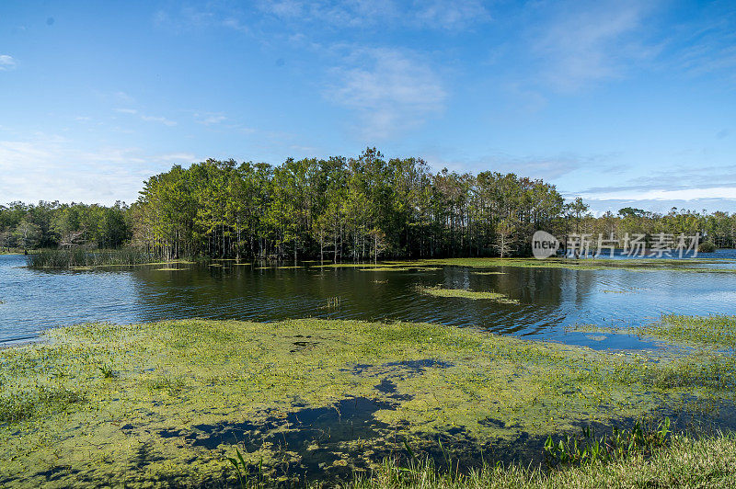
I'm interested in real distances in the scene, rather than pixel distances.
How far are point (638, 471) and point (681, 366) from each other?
1111cm

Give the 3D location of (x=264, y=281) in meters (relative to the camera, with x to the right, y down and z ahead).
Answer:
(-11.94, 4.30, 42.53)

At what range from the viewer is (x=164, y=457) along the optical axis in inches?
326

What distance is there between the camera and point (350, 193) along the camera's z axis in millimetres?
79188

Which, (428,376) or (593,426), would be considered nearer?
(593,426)

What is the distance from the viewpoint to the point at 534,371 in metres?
13.9

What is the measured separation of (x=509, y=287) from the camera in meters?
39.3

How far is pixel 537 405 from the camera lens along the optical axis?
36.1 feet

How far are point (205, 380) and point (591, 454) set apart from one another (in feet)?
37.9

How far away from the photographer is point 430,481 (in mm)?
6793

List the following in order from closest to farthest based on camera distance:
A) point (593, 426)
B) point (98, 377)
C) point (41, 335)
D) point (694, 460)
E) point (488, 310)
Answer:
1. point (694, 460)
2. point (593, 426)
3. point (98, 377)
4. point (41, 335)
5. point (488, 310)

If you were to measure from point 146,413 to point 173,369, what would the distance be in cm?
372

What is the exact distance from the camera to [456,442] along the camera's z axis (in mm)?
9047

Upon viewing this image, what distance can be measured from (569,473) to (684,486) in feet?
5.59

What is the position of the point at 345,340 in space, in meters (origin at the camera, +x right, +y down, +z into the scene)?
(-1.11, 4.74, 18.16)

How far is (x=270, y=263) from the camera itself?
71250mm

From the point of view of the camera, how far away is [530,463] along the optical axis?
7840 millimetres

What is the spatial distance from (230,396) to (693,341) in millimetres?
21754

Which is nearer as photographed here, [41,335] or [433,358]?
[433,358]

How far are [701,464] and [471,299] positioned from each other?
81.6 ft

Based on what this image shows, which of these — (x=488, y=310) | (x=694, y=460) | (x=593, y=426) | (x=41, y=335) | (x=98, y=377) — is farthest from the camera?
(x=488, y=310)

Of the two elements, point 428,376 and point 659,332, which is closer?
point 428,376

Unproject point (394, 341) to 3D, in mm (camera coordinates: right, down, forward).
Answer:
(1283, 4749, 18031)
